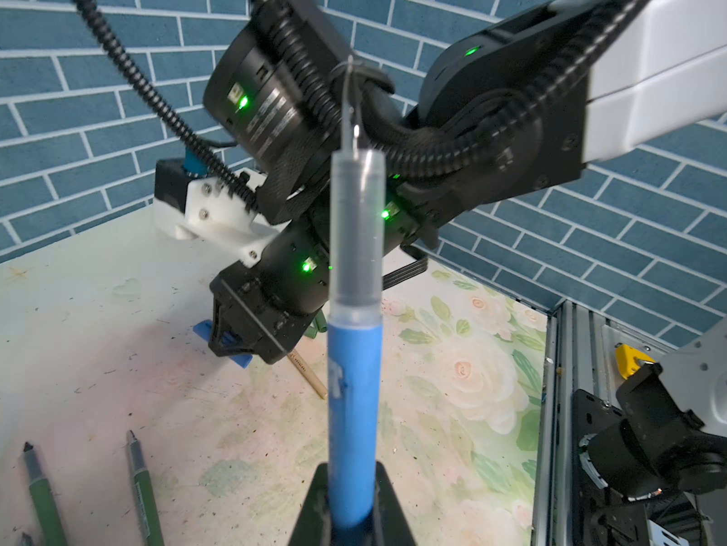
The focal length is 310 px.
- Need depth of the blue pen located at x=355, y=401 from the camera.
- 6.0 cm.
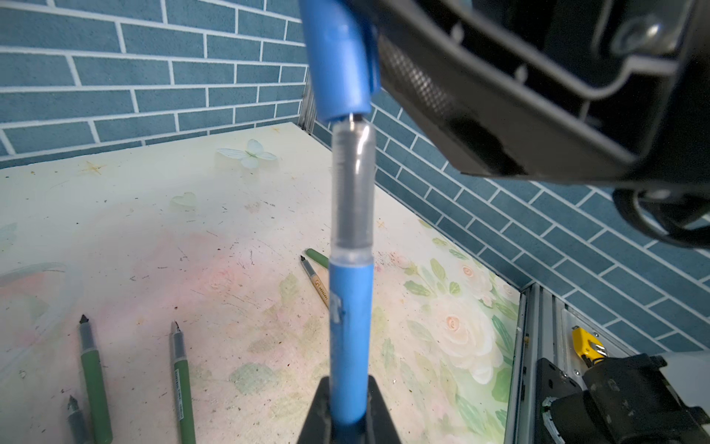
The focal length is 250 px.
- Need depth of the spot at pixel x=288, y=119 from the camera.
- 67.7 cm.
